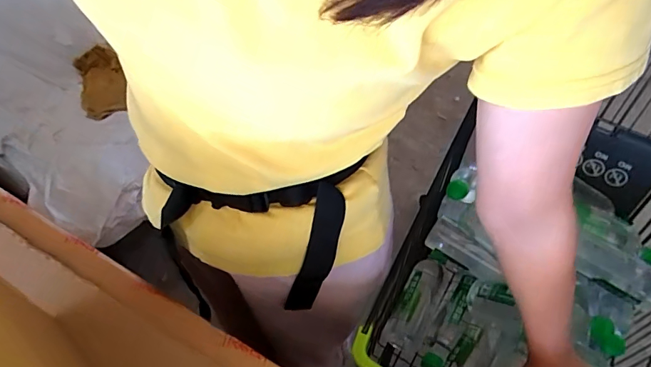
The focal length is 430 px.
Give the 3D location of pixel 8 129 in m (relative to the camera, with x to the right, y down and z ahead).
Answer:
(-0.738, -0.125, 1.003)

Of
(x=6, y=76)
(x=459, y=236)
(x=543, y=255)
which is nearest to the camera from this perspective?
(x=543, y=255)

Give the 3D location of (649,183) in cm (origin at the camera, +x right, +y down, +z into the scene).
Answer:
(54.8, -0.1, 73.9)

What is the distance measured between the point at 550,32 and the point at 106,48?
1167 millimetres

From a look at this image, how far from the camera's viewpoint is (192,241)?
43.4cm

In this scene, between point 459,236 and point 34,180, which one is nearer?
point 459,236

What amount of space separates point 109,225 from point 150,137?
58.9cm

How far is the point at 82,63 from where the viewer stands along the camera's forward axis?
1114 mm

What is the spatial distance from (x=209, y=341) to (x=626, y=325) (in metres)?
0.64

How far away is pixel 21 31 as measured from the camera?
3.377 ft

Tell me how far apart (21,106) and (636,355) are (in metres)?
1.32

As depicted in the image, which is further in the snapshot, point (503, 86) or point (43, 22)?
point (43, 22)

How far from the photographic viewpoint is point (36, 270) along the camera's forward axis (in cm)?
45.7

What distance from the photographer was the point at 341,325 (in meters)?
0.56

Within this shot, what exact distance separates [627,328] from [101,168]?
99.6cm

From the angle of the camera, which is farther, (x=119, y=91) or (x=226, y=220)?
(x=119, y=91)

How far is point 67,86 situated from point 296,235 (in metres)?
0.95

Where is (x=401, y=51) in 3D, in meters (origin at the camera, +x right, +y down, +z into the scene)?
(0.037, -0.065, 0.213)

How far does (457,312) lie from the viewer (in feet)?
2.36

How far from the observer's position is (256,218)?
40.1 centimetres

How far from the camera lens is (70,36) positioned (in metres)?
1.09

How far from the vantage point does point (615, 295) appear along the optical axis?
67.2 centimetres

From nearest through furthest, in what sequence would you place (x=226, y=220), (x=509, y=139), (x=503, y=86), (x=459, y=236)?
(x=503, y=86), (x=509, y=139), (x=226, y=220), (x=459, y=236)
